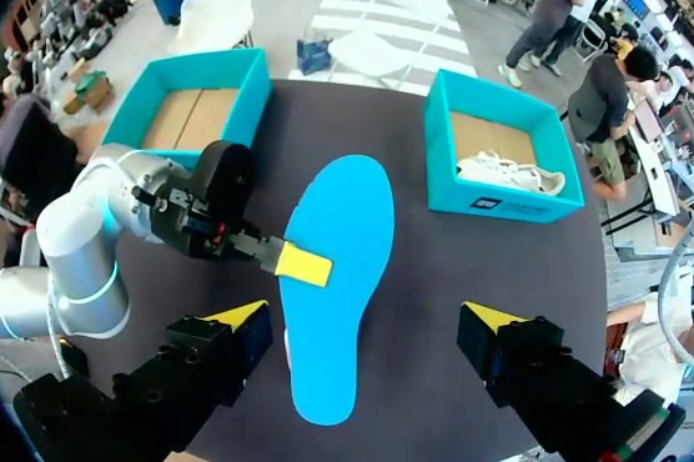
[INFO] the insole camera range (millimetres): 202
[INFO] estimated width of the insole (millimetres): 75
